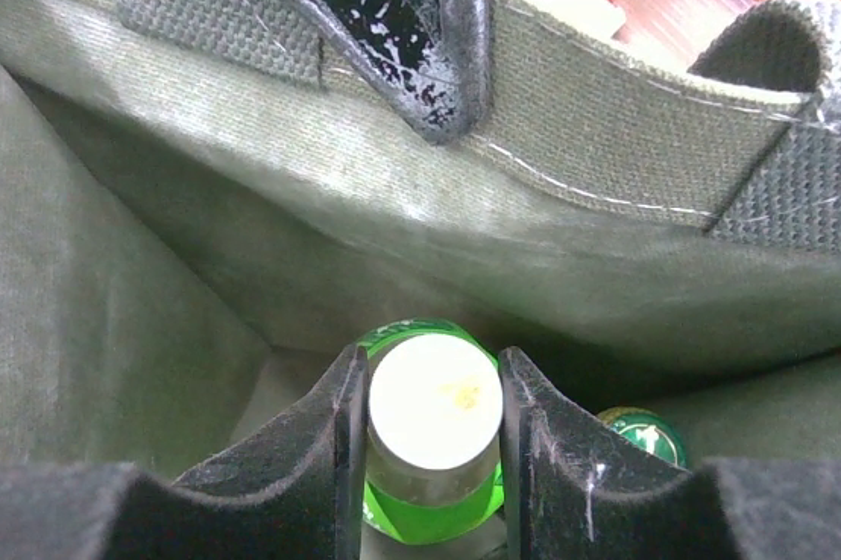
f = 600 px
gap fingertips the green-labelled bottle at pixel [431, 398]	2.3 cm
